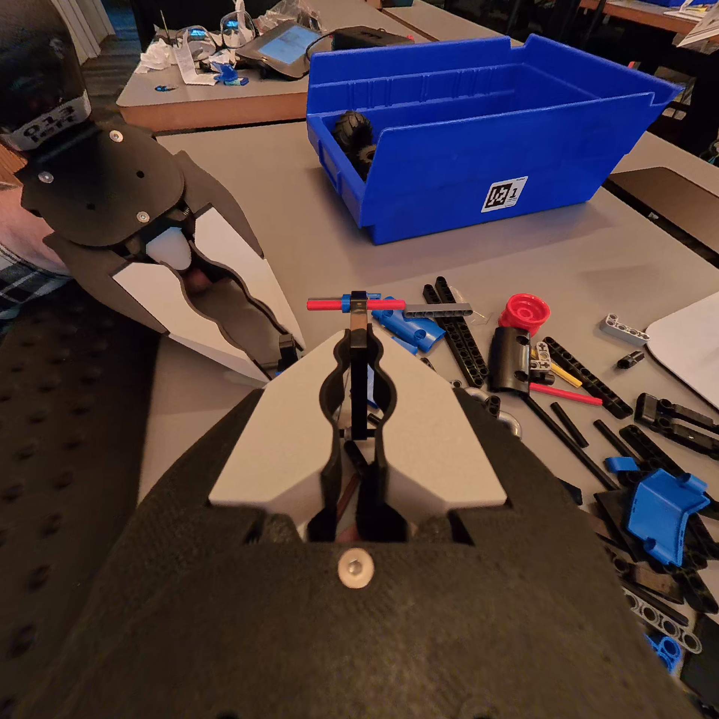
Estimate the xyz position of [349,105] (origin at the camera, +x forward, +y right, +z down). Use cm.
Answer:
(36.0, -1.2, -30.3)

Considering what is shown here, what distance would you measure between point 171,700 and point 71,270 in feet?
0.647

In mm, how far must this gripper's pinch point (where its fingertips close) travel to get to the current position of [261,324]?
124

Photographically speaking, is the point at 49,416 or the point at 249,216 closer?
the point at 49,416

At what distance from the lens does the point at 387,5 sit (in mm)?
984

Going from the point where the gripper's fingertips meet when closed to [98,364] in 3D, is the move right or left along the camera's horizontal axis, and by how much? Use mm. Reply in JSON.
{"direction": "left", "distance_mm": 174}

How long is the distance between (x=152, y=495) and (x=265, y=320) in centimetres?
19.7

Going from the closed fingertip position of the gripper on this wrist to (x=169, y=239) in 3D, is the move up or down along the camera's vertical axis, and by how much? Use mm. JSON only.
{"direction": "up", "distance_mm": 61}

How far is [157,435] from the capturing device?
19.3cm

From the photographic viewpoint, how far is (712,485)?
17.7 centimetres

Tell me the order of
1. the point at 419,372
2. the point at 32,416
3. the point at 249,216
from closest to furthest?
the point at 419,372 → the point at 32,416 → the point at 249,216

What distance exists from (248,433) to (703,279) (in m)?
0.407

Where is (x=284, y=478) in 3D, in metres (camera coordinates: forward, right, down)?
(0.068, -0.017, 0.027)

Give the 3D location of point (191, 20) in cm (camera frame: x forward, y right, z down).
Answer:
(69.8, -38.9, -78.5)

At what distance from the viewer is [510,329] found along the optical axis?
227 millimetres

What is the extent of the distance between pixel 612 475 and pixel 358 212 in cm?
26.3

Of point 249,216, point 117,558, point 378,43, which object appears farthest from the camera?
point 378,43

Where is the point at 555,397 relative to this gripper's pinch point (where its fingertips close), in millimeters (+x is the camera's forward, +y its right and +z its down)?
(57, 136, 42)

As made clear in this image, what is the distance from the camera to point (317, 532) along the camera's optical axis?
16.3 centimetres

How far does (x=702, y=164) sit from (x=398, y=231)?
0.446 metres

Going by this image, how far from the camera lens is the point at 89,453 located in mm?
168

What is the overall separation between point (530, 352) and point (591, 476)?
0.277 ft

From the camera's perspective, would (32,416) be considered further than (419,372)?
Yes

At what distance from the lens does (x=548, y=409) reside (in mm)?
205

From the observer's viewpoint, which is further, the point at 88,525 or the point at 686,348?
the point at 686,348

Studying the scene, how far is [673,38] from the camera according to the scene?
133.3 cm

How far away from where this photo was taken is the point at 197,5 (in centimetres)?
67.7
